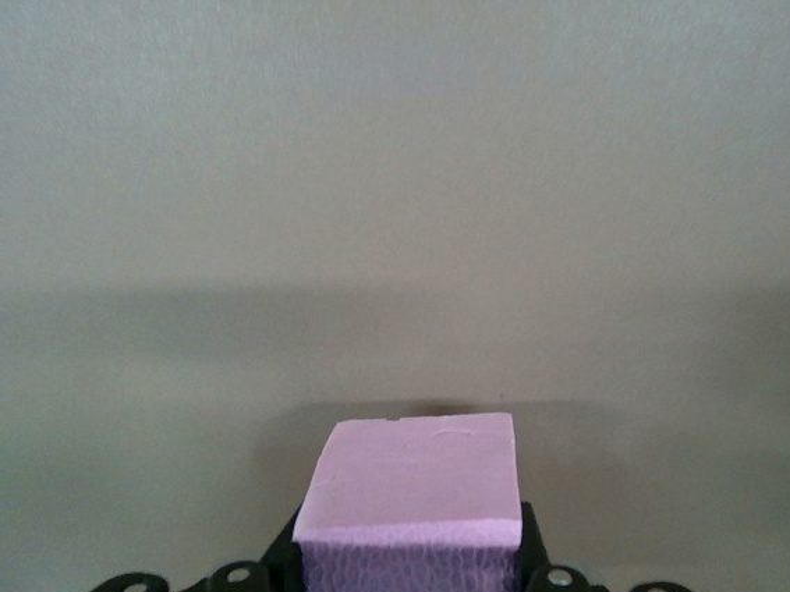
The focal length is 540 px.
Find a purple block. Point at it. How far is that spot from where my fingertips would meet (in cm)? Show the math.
Where the fingertips would meet: at (416, 544), depth ≈ 16.4 cm
Purple block: at (407, 528), depth ≈ 12.9 cm
Ahead = object depth - fingertip depth = 12.9 - 16.4 = -3.5 cm
Right of the fingertips ≈ 0.0 cm
Down from the fingertips ≈ -1.7 cm
Straight-line distance = √(ahead² + right² + down²) = √((-3.5)² + 0.0² + (-1.7)²) = 3.9 cm
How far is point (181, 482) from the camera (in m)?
0.249
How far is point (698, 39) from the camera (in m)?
0.179
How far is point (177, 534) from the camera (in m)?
0.258
